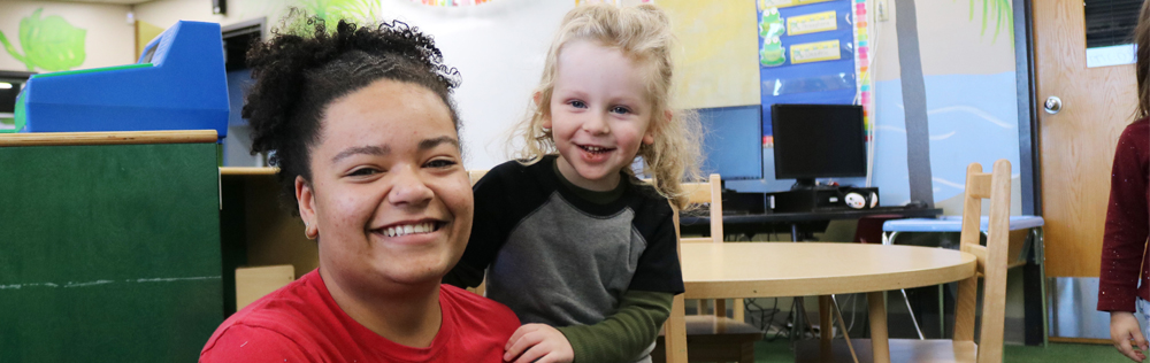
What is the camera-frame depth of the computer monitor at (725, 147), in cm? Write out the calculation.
Opposite edges: (729, 106), (729, 180)
Actual size across the view ≈ 34.7 cm
Size in the image = 180 - 106 = 74 px
Focal length ≈ 760 px
Distance = focal length · actual size / size in the image = 760 · 34.7 / 74 = 356.4 cm
